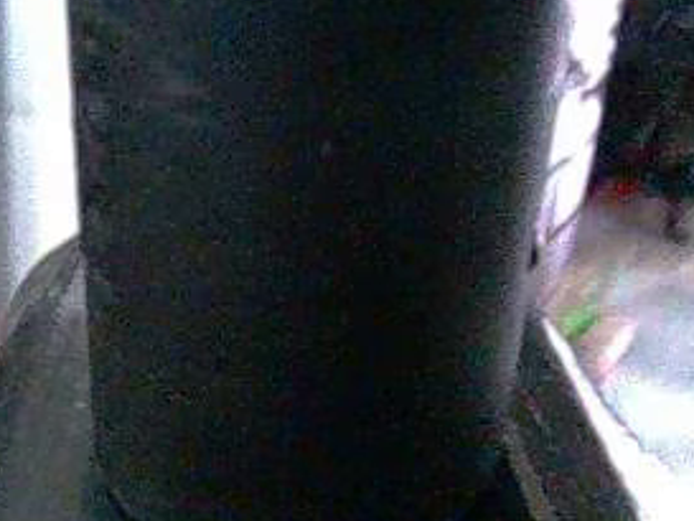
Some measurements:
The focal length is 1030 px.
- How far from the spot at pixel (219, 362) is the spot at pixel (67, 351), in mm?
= 16
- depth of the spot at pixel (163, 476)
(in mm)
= 58
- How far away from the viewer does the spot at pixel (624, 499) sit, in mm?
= 65
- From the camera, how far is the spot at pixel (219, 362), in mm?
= 55
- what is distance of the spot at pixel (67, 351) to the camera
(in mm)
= 66
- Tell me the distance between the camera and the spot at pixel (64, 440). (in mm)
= 61
